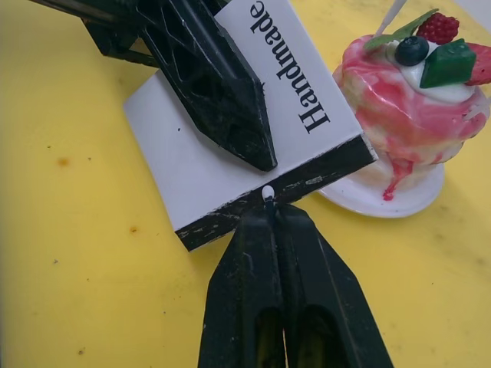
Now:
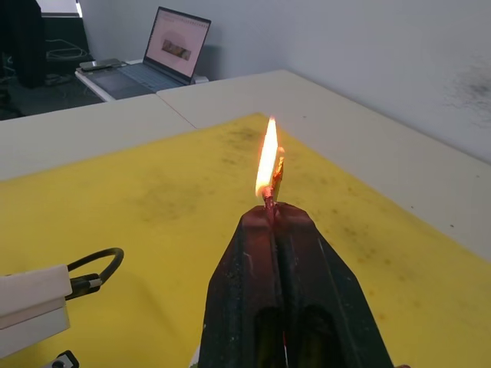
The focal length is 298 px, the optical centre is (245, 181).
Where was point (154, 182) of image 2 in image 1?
out of view
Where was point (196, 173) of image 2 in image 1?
out of view
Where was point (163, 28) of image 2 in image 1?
out of view
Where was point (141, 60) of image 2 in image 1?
out of view
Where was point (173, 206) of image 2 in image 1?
out of view
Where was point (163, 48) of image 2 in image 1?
out of view
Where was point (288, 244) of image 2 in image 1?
on the gripper
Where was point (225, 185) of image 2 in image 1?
out of view
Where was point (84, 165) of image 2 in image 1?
out of view
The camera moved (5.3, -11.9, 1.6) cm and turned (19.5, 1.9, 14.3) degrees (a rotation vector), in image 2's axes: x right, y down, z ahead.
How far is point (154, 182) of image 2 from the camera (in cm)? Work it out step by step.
Match in image 1: out of view, so can't triangulate
Estimated depth ≈ 36.3 cm
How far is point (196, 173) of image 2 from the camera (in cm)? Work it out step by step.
Match in image 1: out of view, so can't triangulate
Estimated depth ≈ 38.4 cm
